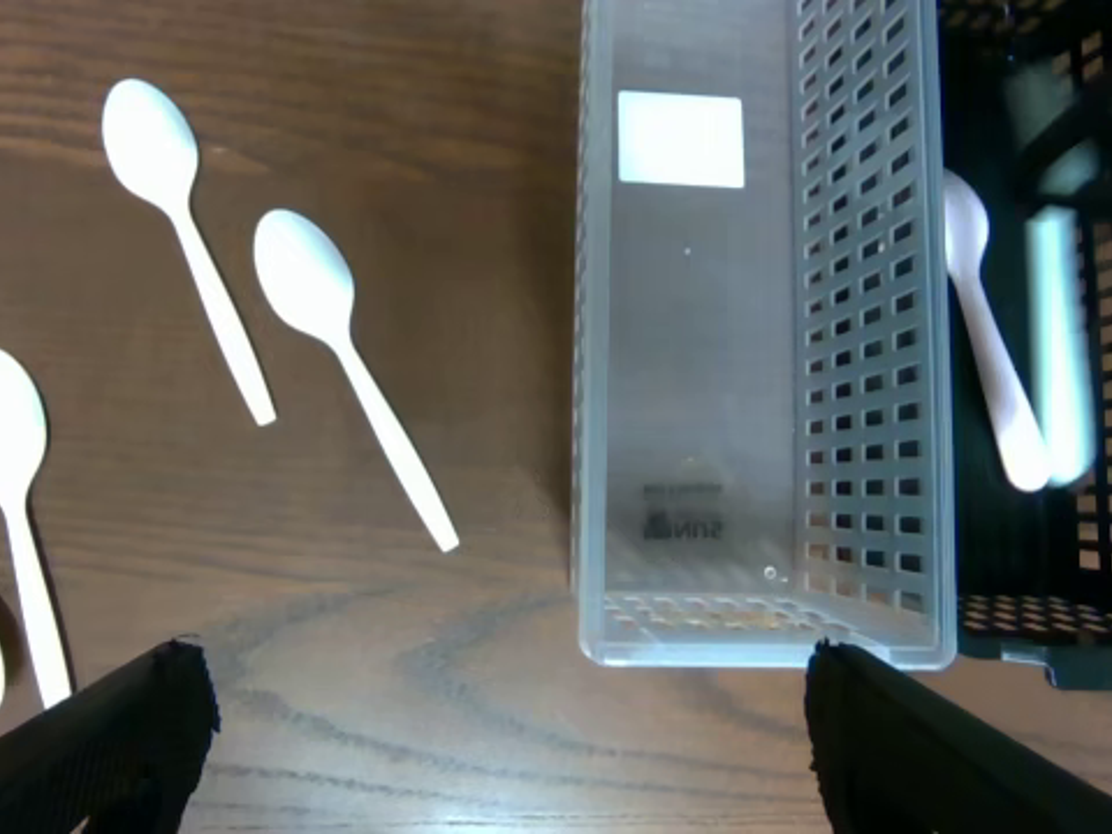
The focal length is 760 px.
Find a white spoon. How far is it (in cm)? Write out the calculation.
Location: (149, 130)
Opposite edges: (118, 82), (261, 368)
Span in the image = sqrt((261 - 118)**2 + (368 - 82)**2) = 320 px
Physical span ~ 14.5 cm
Depth = focal length * physical span / span in the image = 760 * 14.5 / 320 = 34.4 cm
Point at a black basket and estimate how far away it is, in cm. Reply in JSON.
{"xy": [1094, 564], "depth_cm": 32.6}
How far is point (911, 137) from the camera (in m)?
0.271
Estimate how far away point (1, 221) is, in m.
0.323
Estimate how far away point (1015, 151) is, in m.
0.364
